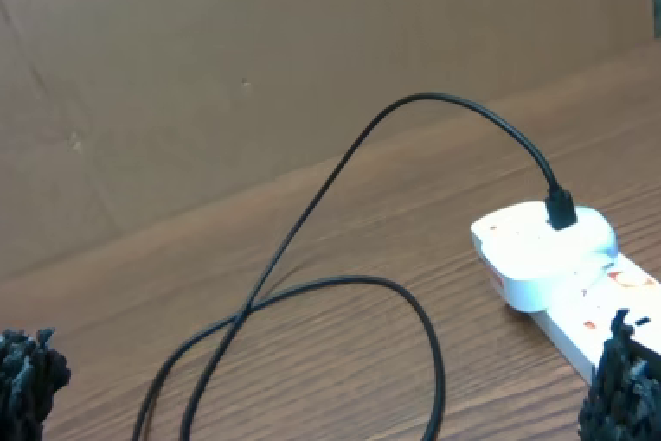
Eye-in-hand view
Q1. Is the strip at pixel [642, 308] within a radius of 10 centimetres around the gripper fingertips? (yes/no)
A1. no

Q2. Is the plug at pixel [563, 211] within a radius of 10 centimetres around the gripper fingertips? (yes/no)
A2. no

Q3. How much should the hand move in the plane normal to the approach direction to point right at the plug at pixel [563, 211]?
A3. right by 12.8 centimetres, then down by 8.2 centimetres

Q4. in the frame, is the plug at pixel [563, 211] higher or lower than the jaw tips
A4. higher

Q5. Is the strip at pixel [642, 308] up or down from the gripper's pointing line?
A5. down

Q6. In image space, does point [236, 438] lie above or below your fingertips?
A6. below

